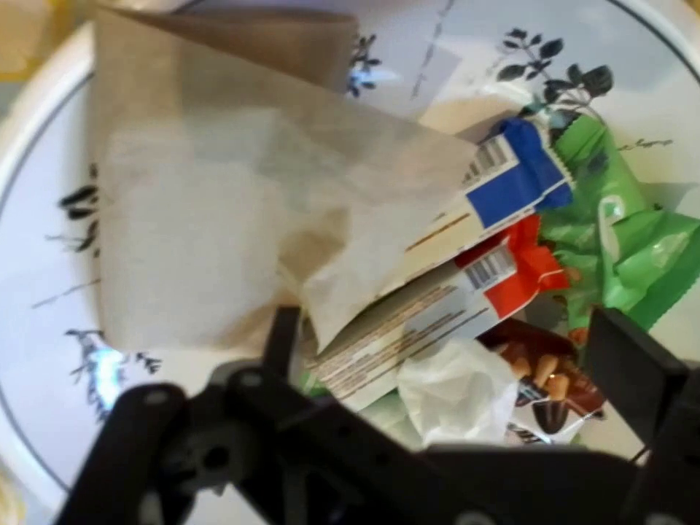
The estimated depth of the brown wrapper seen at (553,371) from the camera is 27.5 cm.
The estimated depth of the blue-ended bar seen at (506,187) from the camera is 22.9 cm.
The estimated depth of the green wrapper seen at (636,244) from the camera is 23.5 cm.
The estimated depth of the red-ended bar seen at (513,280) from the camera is 25.1 cm.
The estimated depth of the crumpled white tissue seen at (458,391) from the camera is 23.9 cm.
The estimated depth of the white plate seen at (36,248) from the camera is 19.7 cm.
